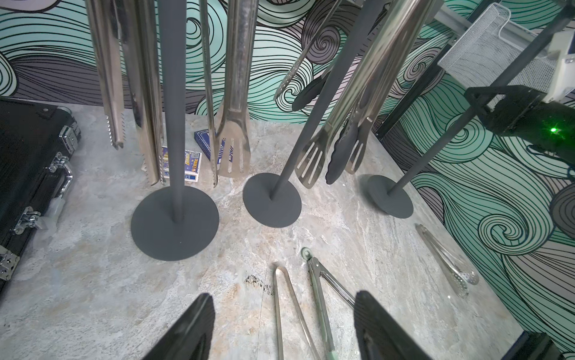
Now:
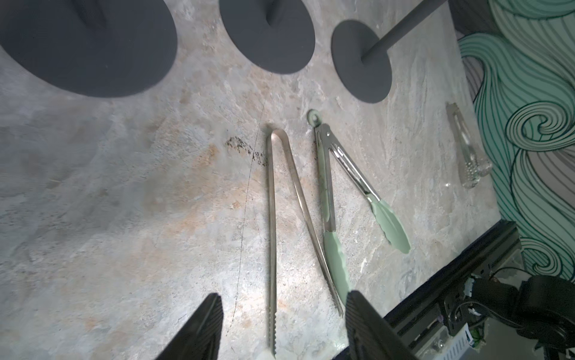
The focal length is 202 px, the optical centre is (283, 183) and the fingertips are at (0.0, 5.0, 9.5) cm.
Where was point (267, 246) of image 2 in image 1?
out of view
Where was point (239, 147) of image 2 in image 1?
[254, 282]
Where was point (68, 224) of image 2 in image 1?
[140, 353]
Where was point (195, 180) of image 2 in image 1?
[223, 311]
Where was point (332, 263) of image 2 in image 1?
out of view
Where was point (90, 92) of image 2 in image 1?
[169, 258]
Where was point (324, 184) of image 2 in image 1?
[319, 306]
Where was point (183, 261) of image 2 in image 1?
out of view
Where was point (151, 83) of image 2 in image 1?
[202, 247]
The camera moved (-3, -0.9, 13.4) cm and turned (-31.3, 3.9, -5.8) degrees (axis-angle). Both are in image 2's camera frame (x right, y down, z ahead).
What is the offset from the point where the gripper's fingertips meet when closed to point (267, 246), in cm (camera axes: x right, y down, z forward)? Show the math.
In image 1: out of view, so can't triangulate
Estimated depth ≈ 24.7 cm
Right of the camera ≈ -2.0 cm
Down from the camera ≈ 7.2 cm
Offset = (right, down, depth) - fingertips = (-2.0, 7.2, 24.7) - (0.0, 5.0, 9.5) = (-2.0, 2.2, 15.2) cm
Would the fingertips close on that exact spot? no
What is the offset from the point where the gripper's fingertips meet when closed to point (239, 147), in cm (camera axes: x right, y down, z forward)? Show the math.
In image 1: (254, 282)
Lens distortion: small, but non-square pixels can throw off triangulation
Estimated depth ≈ 24.5 cm
Right of the camera ≈ -5.4 cm
Down from the camera ≈ -4.1 cm
Offset = (right, down, depth) - fingertips = (-5.4, -4.1, 24.5) - (0.0, 5.0, 9.5) = (-5.4, -9.1, 15.0) cm
Would the fingertips close on that exact spot? no
